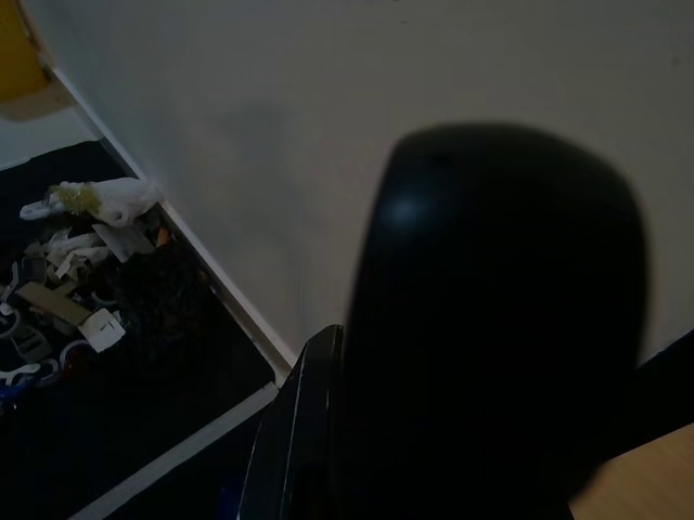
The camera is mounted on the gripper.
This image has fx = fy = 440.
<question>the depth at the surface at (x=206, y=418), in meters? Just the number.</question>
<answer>0.780</answer>
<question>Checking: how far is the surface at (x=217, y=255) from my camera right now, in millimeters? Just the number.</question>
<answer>852</answer>
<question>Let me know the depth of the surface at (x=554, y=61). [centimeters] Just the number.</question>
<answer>21.6</answer>
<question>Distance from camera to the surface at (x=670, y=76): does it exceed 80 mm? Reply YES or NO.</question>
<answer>YES</answer>
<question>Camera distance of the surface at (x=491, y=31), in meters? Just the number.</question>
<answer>0.232</answer>
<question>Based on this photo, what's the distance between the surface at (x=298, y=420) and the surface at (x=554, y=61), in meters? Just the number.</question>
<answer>0.218</answer>
